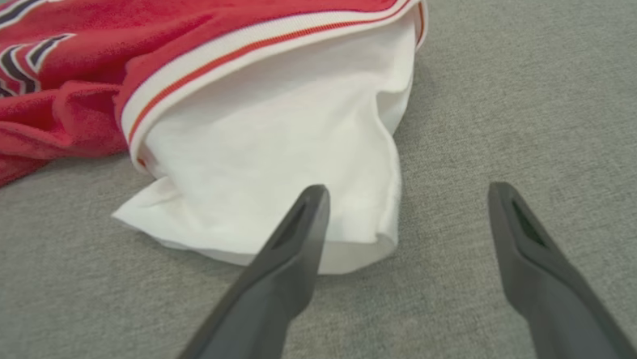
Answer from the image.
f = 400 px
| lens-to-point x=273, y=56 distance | 16 centimeters. |
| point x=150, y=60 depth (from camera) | 18 centimeters. |
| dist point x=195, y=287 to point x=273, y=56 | 9 centimeters. |
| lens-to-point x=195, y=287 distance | 16 centimeters. |
